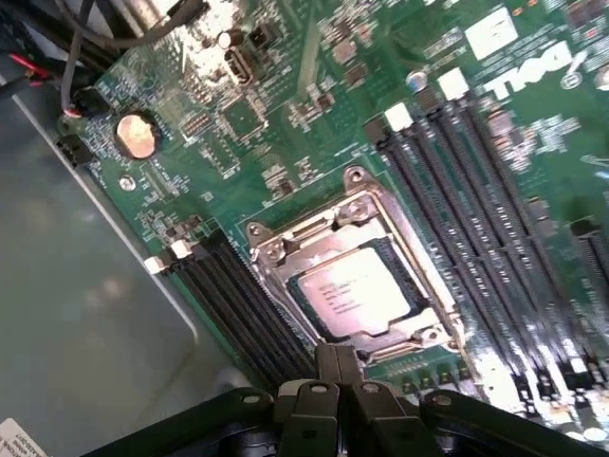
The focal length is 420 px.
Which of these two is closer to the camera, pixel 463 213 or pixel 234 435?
pixel 234 435

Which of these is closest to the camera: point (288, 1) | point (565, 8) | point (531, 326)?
point (565, 8)

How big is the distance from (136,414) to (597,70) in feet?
0.729

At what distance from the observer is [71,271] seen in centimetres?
18.4

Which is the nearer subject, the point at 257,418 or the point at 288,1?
the point at 257,418

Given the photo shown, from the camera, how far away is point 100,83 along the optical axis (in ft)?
0.622

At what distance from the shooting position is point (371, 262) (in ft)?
0.598

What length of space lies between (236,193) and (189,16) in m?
0.075

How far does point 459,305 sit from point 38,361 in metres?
0.175

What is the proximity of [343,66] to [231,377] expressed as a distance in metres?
0.177

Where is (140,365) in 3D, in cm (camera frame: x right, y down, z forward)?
(-7.7, 6.4, 19.1)

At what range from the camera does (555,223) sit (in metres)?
0.163

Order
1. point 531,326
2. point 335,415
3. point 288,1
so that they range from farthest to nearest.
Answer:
point 531,326
point 288,1
point 335,415

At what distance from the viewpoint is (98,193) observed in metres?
0.212

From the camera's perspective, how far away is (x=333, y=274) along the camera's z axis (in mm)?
189

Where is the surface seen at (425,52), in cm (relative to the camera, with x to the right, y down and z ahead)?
(4.3, -6.3, 15.1)

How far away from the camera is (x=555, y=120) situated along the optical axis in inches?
5.86

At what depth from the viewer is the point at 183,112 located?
185 mm

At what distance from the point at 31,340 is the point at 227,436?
0.358ft

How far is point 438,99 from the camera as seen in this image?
139 millimetres

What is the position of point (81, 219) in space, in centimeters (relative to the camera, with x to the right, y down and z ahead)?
(-10.8, -0.4, 20.0)

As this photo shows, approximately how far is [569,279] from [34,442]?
0.214 meters

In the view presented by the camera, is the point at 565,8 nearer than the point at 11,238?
Yes
